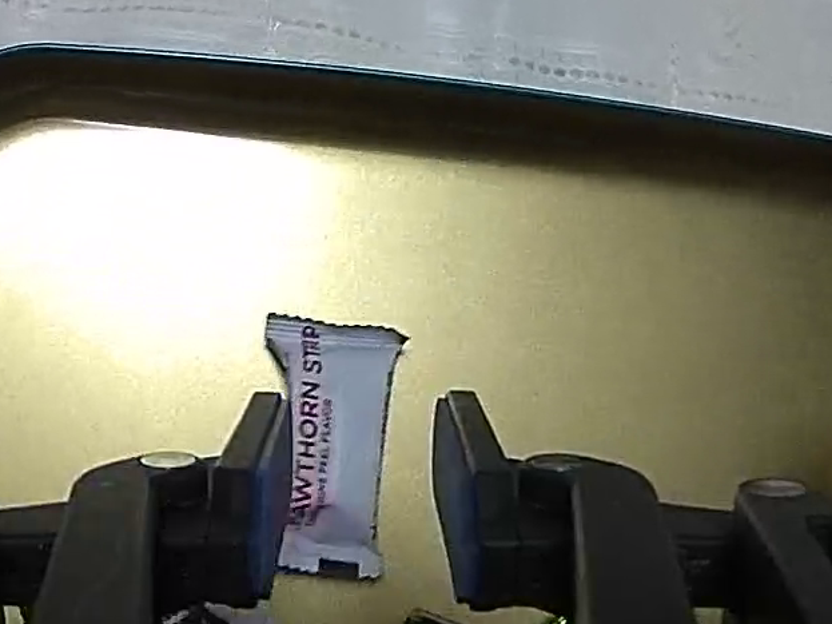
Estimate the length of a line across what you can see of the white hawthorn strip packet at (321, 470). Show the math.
Actual size ≈ 6.3 cm
Edge pixels: (310, 576), (337, 324)
Size in pixels = √((337 - 310)² + (576 - 324)²) = 253 px
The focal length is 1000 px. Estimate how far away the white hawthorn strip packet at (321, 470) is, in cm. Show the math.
Distance = focal length × actual size / size in pixels = 1000 × 6.3 / 253 = 24.9 cm
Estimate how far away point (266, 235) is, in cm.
25.8
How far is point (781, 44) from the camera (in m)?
0.310
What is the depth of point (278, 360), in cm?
24.6
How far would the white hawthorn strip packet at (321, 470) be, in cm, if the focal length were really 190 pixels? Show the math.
Distance = focal length × actual size / size in pixels = 190 × 6.3 / 253 = 4.7 cm
